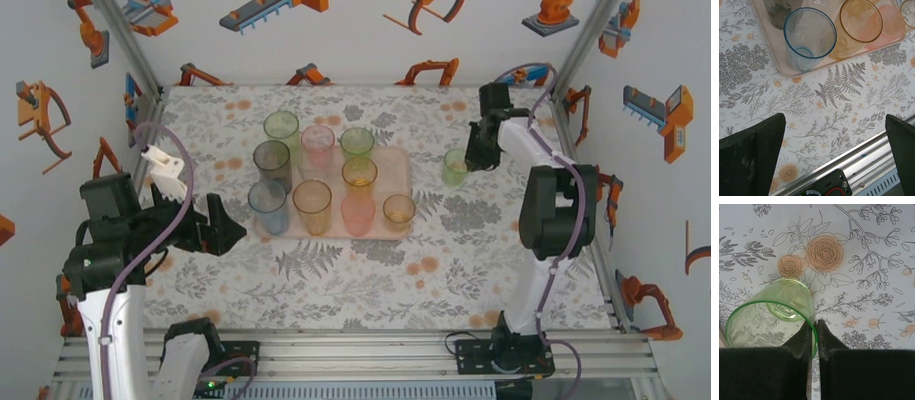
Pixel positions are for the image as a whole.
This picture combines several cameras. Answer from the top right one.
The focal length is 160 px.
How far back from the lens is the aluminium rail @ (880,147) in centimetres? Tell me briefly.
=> About 42.9 centimeters from the camera.
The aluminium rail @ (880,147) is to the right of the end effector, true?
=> yes
